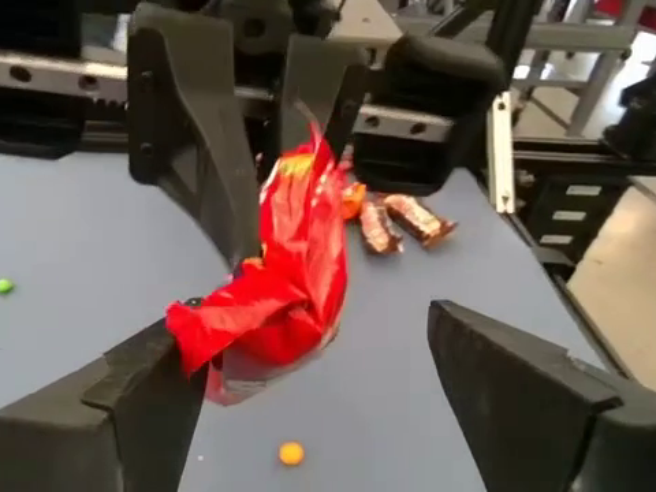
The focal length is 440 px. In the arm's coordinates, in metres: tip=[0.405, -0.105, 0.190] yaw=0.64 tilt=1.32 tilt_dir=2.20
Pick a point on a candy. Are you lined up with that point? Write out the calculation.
Candy: at (278, 279)
Where the gripper would land if lowered vertically: (321, 327)
Gap right in the image ≈ -0.012 m
Gap up in the image ≈ -0.009 m, ignoring height (the point only appears above the landing spot because of the viewpoint)
Image right, in the arm's axes = (cos(yaw), sin(yaw)) = (cos(0.64), sin(0.64)) = (0.802, 0.597)
Image up, in the arm's axes = (-sin(yaw), cos(yaw)) = (-0.597, 0.802)
Move = gap right × image right + gap up × image up = -0.012 × (0.802, 0.597) + (-0.009) × (-0.597, 0.802) = (-0.004, -0.014) m
New position = tip + move = (0.405, -0.105) + (-0.004, -0.014) = (0.401, -0.119) m
Length of the move = √((-0.004)² + (-0.014)²) = 0.015 m
Lined up (within 0.02 m)? 0.015 < 0.02, so yes
